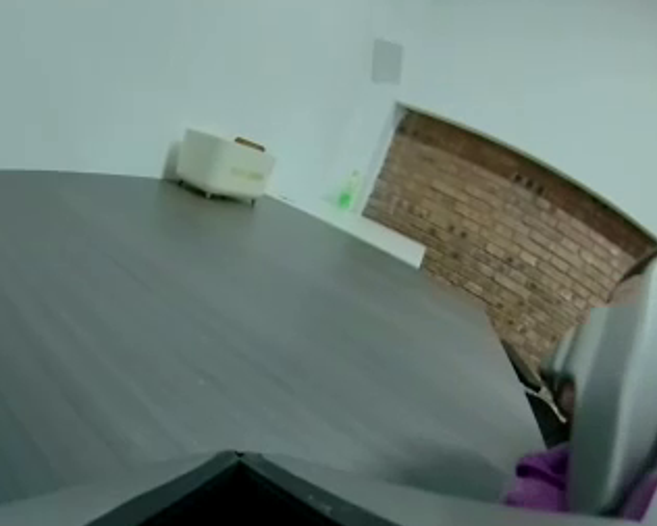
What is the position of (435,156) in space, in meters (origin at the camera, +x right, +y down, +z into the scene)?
(0.592, -0.573, 1.745)

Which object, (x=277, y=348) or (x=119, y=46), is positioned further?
(x=119, y=46)

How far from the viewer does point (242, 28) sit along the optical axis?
2.193 ft

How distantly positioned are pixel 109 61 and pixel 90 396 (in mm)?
586

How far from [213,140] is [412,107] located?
1377 millimetres

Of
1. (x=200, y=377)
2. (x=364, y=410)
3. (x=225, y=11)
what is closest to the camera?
(x=200, y=377)

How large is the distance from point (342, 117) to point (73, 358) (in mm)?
1455

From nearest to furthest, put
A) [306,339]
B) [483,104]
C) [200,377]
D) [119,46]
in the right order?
[200,377] < [306,339] < [119,46] < [483,104]

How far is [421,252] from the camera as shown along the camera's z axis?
1.337m

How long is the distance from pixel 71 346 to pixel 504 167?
6.389 feet

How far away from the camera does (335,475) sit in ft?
0.278

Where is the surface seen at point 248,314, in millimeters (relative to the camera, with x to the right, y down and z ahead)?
(-66, 43, 254)

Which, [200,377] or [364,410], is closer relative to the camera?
[200,377]

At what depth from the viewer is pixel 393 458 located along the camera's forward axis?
6.94 inches

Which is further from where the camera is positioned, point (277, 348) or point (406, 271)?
point (406, 271)

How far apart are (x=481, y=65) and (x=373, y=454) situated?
6.303ft

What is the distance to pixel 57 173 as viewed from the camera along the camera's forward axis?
0.395m

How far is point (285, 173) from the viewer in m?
1.171

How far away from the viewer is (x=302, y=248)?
544mm

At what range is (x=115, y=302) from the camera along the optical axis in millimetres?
183

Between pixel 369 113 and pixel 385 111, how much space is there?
0.109 meters

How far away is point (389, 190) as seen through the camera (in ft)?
5.997

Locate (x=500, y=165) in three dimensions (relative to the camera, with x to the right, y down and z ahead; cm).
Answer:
(91.8, -51.7, 166.2)
